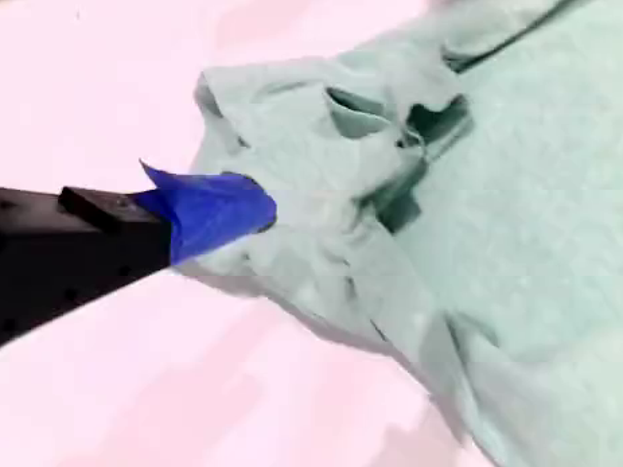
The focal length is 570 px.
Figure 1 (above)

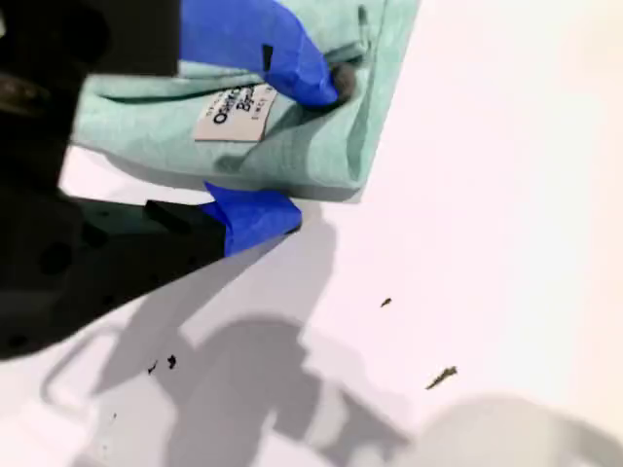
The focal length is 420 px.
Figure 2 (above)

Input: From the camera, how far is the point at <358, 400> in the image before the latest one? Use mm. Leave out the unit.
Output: 179
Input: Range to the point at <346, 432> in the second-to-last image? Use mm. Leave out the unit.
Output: 179
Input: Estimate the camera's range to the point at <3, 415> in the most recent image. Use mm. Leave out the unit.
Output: 143
